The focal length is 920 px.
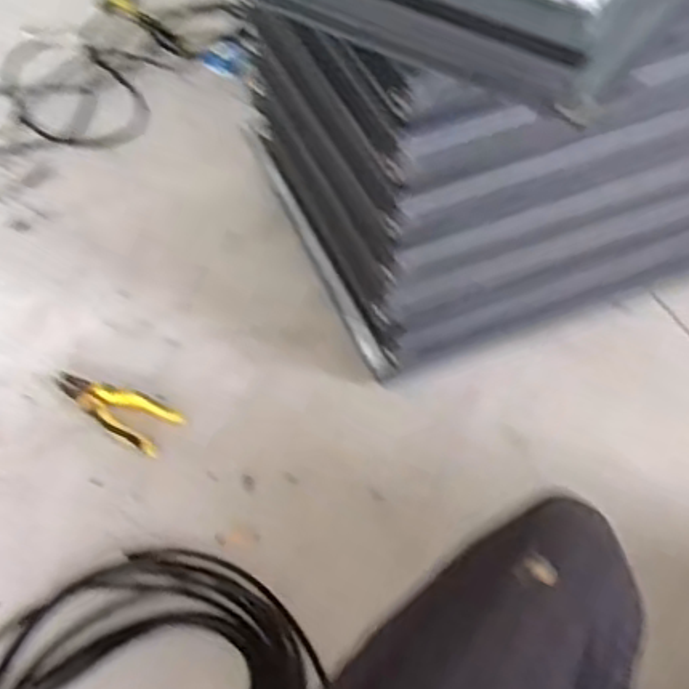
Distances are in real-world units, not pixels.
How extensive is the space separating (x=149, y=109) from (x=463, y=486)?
92.8cm

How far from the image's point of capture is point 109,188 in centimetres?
151.3

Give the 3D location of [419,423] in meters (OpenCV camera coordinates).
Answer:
(0.097, 0.104, 1.206)

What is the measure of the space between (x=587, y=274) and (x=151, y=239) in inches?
26.02

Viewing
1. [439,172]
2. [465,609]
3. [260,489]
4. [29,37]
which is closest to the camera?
[465,609]

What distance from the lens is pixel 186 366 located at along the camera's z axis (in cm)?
130.2

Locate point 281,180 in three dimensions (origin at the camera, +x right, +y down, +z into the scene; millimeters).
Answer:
(-97, -253, 1409)

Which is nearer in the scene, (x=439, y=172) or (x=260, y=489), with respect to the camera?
(x=439, y=172)

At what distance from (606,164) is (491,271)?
18.9 centimetres

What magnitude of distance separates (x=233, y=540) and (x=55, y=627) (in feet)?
0.736

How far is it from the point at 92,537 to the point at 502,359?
0.580 metres

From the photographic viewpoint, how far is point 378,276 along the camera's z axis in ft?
3.560

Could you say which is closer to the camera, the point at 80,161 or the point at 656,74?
the point at 656,74

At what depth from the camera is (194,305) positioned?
137.6 centimetres

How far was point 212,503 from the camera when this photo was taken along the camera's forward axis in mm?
1146

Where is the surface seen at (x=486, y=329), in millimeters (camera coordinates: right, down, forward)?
(192, -21, 1250)

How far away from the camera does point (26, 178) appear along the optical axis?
5.099 ft

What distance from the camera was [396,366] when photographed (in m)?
1.184

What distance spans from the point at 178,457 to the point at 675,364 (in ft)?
2.196

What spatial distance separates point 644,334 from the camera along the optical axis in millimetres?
1270

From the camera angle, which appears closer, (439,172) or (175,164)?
(439,172)

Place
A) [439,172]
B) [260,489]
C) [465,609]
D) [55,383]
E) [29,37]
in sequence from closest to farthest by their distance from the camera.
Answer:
[465,609] → [439,172] → [260,489] → [55,383] → [29,37]

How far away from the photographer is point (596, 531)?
556mm
